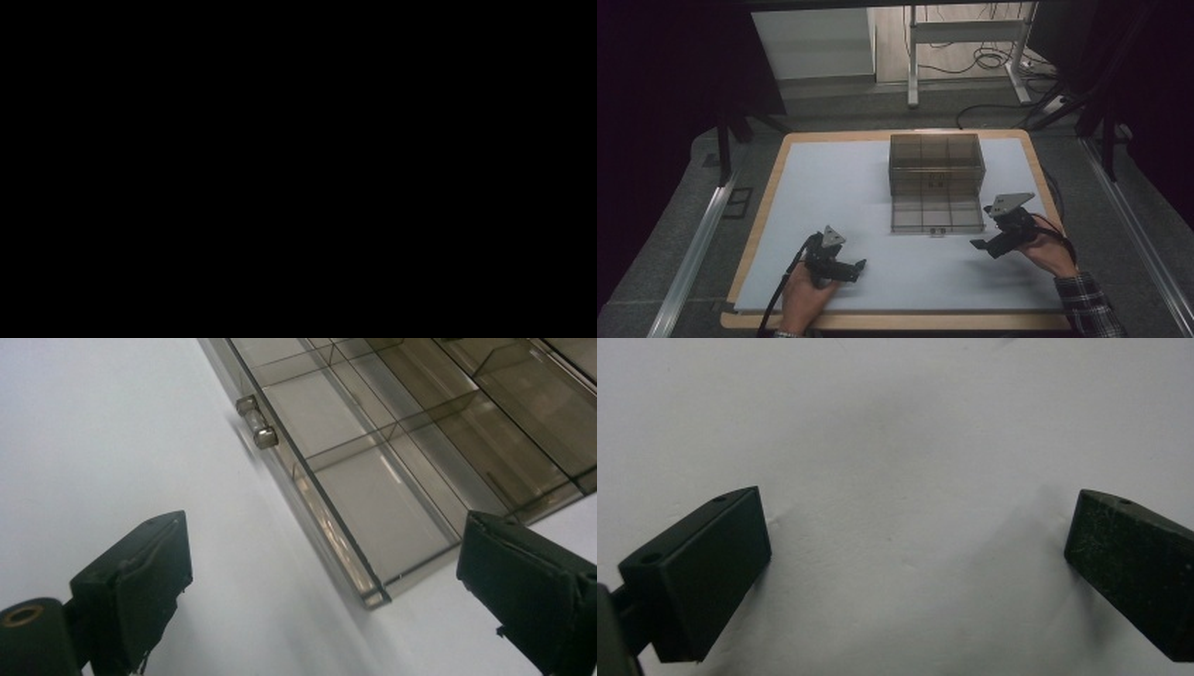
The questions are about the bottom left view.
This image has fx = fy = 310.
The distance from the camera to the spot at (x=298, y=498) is 17 centimeters.
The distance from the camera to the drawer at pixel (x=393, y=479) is 18 centimeters.
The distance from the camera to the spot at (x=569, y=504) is 19 centimeters.
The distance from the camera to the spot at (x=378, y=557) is 16 centimeters.
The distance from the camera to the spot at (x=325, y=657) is 14 centimeters.
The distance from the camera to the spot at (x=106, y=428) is 18 centimeters.
